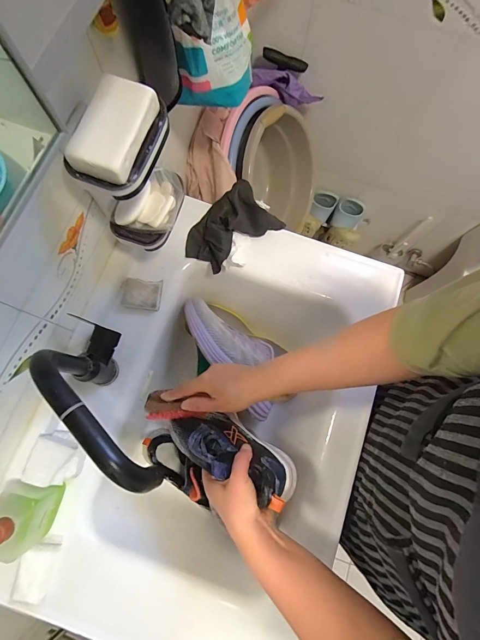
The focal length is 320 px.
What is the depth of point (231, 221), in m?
0.547
